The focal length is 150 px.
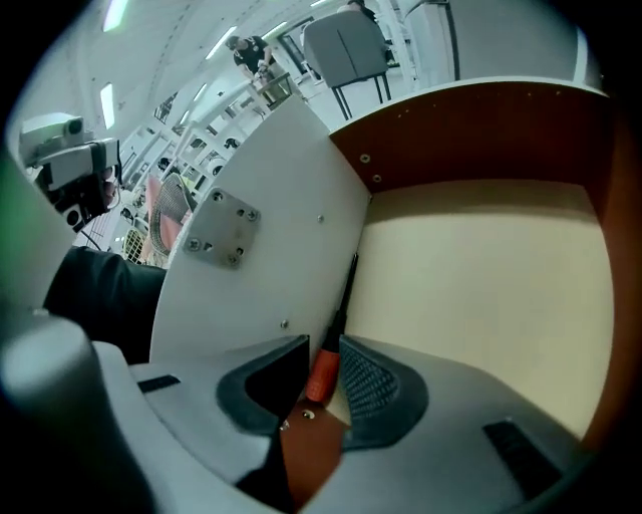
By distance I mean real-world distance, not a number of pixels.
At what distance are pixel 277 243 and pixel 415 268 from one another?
123mm

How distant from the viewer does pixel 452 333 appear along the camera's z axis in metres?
0.088

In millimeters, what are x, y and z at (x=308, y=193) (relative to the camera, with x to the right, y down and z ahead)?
(-13, -59, 127)

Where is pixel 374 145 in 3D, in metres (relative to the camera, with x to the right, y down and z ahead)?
(0.054, -0.121, 0.134)

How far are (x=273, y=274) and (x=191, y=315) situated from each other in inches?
2.41

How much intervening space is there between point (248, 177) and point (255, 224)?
0.111 ft

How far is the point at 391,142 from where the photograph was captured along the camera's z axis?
0.404 ft

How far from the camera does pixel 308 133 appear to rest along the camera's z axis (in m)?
0.122

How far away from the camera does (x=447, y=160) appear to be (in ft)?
0.367

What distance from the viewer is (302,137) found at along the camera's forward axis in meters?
0.118

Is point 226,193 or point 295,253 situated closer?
point 226,193

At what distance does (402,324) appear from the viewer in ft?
0.384

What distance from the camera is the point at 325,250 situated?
144 millimetres

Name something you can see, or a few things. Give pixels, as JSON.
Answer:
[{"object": "screwdriver", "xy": [324, 369]}]

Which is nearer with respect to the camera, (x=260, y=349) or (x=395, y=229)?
(x=260, y=349)

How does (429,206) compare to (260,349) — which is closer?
(260,349)

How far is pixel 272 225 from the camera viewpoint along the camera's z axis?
0.107 metres

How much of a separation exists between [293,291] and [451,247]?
0.470 ft
